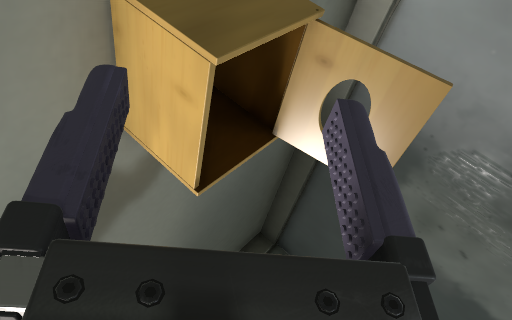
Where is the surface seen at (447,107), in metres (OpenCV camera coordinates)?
(0.263, -0.072, 0.515)

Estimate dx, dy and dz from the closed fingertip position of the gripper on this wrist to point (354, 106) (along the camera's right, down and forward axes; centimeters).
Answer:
(4.1, 0.2, -0.4)

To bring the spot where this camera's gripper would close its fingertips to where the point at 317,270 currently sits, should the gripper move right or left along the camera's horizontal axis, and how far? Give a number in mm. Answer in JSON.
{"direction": "right", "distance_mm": 20}

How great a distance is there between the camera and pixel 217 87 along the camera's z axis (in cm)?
35.1

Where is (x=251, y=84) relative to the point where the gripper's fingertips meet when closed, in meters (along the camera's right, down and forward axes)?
(0.004, -0.044, 0.190)

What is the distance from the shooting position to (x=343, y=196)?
0.11 m

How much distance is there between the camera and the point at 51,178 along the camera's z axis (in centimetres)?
8.5

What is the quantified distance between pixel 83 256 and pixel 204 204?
0.49 meters

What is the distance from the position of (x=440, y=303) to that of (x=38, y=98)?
2.399ft

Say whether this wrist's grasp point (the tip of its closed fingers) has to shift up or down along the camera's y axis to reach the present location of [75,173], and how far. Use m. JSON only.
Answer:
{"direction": "down", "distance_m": 0.023}

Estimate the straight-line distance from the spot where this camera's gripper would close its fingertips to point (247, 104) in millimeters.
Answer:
208

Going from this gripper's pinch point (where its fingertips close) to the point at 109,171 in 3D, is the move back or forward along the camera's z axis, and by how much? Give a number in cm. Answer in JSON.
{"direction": "back", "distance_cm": 2.3}

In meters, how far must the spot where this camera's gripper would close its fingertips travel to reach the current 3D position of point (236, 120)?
0.20

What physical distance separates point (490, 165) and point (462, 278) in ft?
0.75

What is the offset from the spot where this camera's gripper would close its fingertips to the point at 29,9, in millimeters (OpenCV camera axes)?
(-108, -57, 64)

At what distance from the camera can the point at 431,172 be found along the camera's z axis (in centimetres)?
57.8

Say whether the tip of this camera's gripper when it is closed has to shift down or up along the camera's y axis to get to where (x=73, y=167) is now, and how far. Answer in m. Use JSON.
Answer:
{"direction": "down", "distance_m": 0.022}

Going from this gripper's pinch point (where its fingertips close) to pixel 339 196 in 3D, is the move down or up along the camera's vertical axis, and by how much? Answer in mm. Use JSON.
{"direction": "down", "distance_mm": 31}

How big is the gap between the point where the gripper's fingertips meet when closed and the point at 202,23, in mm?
95

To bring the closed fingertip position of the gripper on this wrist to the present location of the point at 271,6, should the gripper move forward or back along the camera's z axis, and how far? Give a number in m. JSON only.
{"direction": "forward", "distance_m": 0.104}
